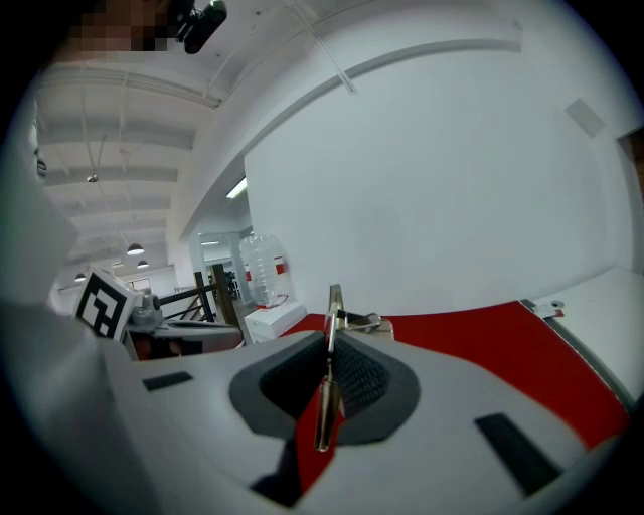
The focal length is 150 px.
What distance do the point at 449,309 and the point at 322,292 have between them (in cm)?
67.7

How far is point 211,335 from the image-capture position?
0.452 ft

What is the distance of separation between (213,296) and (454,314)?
485.1cm

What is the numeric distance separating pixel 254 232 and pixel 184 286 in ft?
15.817

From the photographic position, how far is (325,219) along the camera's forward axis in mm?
821

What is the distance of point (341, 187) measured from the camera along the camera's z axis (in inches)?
29.44

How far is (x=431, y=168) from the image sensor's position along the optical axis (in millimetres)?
528

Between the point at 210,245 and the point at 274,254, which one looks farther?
the point at 210,245

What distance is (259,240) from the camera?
0.852 m

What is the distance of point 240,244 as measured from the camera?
0.851 m

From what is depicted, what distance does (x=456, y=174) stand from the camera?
0.479m

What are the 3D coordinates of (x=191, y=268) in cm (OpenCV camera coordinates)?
(-374.6, 33.4, 344.7)

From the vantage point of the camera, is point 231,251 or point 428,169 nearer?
point 428,169

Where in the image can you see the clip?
(329, 347)

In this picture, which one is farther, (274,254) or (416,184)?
(274,254)

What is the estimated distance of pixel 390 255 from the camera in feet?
2.225

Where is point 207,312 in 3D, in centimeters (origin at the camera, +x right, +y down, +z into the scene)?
(-172.4, 82.4, 182.9)

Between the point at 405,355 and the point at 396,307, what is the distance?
0.732m
